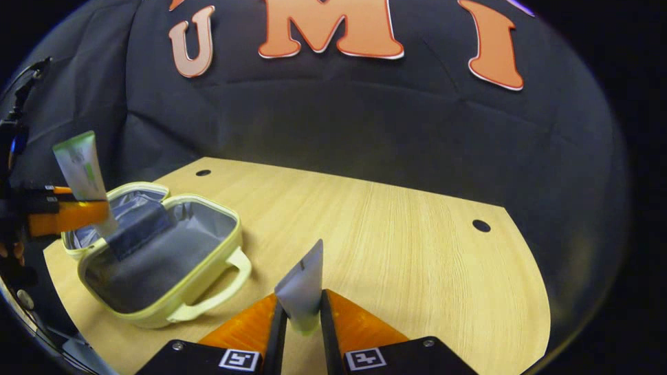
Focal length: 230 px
So how far away from us is point (351, 110) in this picture?
Options: 32.8 cm | 90.6 cm | 54.5 cm | 150.5 cm
Answer: 54.5 cm
If I'm looking through this camera, how far away is point (361, 56)?
Options: 44.7 cm | 24.6 cm
Answer: 44.7 cm
Which one is more distant from the lens: point (159, 246) or point (370, 173)?
Options: point (159, 246) | point (370, 173)
Answer: point (370, 173)
